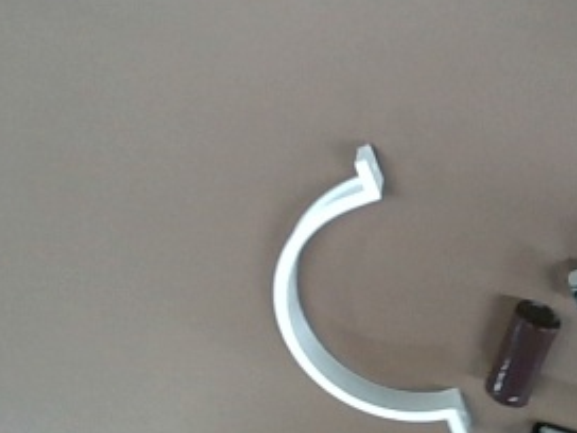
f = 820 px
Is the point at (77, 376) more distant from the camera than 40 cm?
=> Yes
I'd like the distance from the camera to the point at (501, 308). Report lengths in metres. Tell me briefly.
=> Relative to the camera, the point at (501, 308) sits at a depth of 0.502 m.
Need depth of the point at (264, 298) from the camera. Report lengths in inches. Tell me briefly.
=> From the viewpoint of this photo, the point at (264, 298) is 21.3 in away.
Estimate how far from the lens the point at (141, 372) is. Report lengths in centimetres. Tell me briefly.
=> The point at (141, 372) sits 58.8 cm from the camera.
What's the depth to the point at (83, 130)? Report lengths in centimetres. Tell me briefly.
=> The camera is separated from the point at (83, 130) by 52.5 cm.
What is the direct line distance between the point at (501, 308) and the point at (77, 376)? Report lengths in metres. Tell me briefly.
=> The point at (77, 376) lies at a distance from the point at (501, 308) of about 0.303 m.
